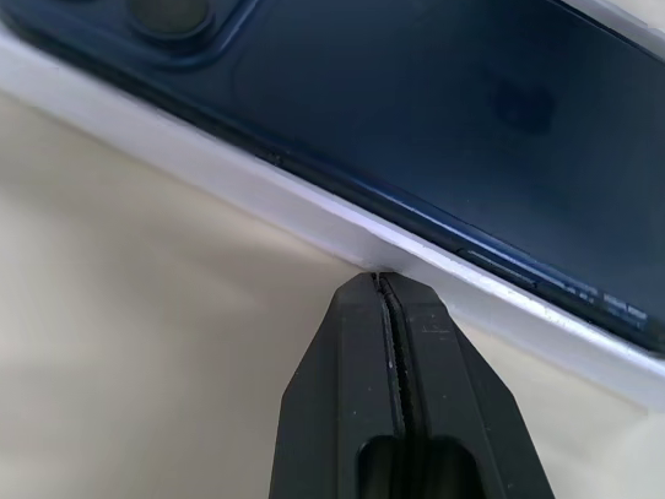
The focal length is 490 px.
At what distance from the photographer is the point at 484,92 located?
0.329ft

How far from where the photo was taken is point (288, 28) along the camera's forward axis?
0.092 meters

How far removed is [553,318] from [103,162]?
0.315 ft

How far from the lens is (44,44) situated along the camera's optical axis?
0.268 feet

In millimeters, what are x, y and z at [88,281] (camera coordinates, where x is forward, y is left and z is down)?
(95, 48, 6)

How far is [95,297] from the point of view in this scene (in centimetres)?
9.4

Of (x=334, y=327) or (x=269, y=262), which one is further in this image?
(x=269, y=262)

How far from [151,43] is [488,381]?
0.255 ft

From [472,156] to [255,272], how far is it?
5.0 cm

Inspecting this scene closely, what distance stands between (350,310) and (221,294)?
0.034 m

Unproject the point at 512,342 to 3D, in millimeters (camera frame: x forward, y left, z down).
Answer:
(106, -40, 21)

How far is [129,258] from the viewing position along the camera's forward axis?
0.321ft

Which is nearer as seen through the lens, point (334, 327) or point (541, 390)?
point (334, 327)

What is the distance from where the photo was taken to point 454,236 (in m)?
0.088

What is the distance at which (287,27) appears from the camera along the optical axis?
0.092 m

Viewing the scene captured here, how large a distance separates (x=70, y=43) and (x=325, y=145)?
0.152ft

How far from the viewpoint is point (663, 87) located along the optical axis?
0.119m

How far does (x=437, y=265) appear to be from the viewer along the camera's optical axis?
0.289ft

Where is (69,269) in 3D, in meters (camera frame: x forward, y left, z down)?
(0.095, 0.052, 0.004)
